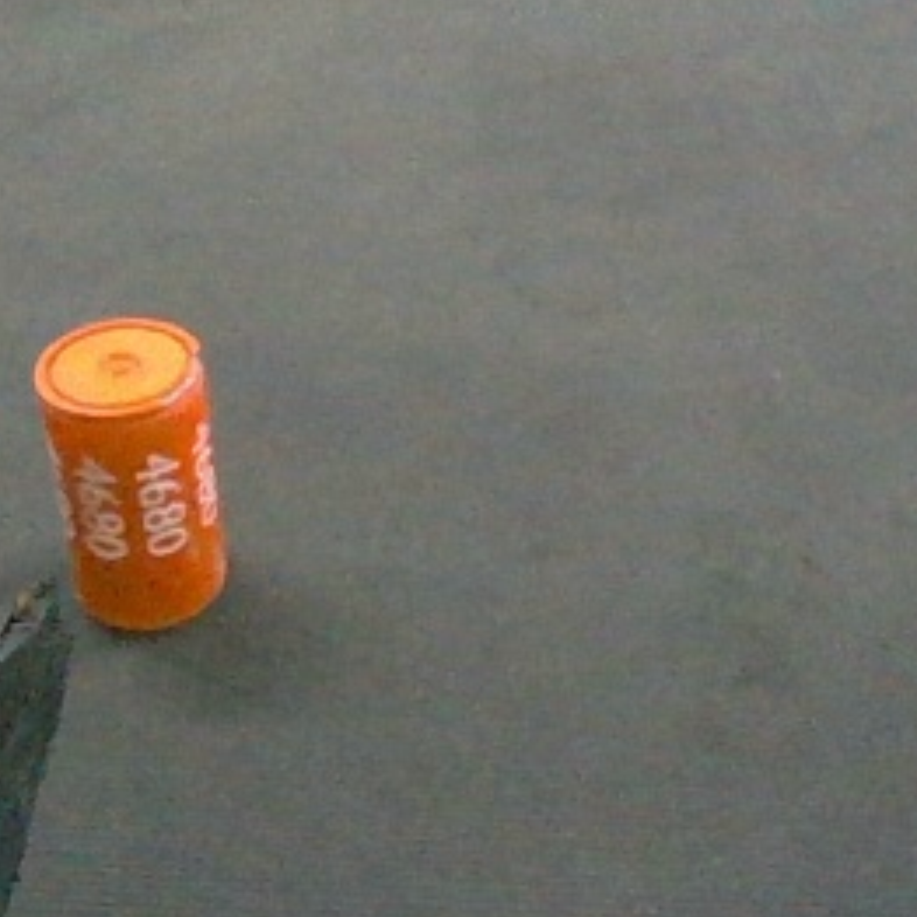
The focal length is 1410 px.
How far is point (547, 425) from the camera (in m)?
0.51
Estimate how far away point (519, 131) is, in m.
0.75
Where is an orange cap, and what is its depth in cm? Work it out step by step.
Pixel: (131, 474)
Edge pixels: (109, 321), (170, 627)
Size in pixels = √((170 − 109)² + (627 − 321)²) = 312 px
Physical size ≈ 9.1 cm
Distance = focal length × physical size / size in pixels = 1410 × 9.1 / 312 = 41.1 cm
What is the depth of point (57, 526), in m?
0.45
